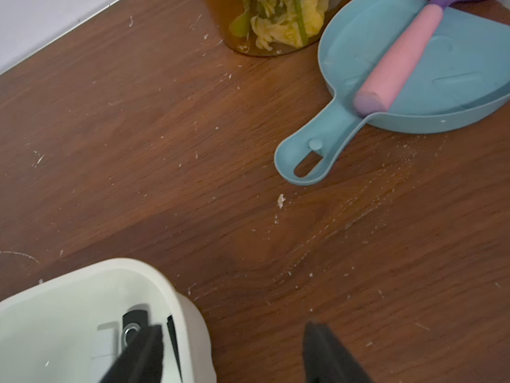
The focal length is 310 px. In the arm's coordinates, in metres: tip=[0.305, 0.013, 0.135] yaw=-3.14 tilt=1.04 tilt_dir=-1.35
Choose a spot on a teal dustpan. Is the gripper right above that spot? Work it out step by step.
Teal dustpan: at (469, 83)
Going straight down, the gripper lands at: (288, 356)
Offset right in the picture ≈ 0.150 m
Offset up in the picture ≈ 0.166 m
Picture right, in the arm's axes = (cos(yaw), sin(yaw)) = (cos(-3.14), sin(-3.14)) = (-1.000, -0.002)
Picture up, in the arm's axes = (-sin(yaw), cos(yaw)) = (0.002, -1.000)
Move = offset right * picture right + offset up * picture up = 0.150 * (-1.000, -0.002) + 0.166 * (0.002, -1.000) = (-0.150, -0.166) m
New position = tip + move = (0.305, 0.013) + (-0.150, -0.166) = (0.155, -0.153) m
Distance to move = sqrt((-0.150)^2 + (-0.166)^2) = 0.224 m
Lined up (within 0.02 m)? 0.224 >= 0.02, so no
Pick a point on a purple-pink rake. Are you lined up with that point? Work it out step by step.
Purple-pink rake: at (403, 59)
Going straight down, the gripper lands at: (288, 356)
Offset right in the picture ≈ 0.108 m
Offset up in the picture ≈ 0.182 m
Picture right, in the arm's axes = (cos(yaw), sin(yaw)) = (cos(-3.14), sin(-3.14)) = (-1.000, -0.002)
Picture up, in the arm's axes = (-sin(yaw), cos(yaw)) = (0.002, -1.000)
Move = offset right * picture right + offset up * picture up = 0.108 * (-1.000, -0.002) + 0.182 * (0.002, -1.000) = (-0.108, -0.182) m
New position = tip + move = (0.305, 0.013) + (-0.108, -0.182) = (0.197, -0.169) m
Distance to move = sqrt((-0.108)^2 + (-0.182)^2) = 0.212 m
Lined up (within 0.02 m)? 0.212 >= 0.02, so no
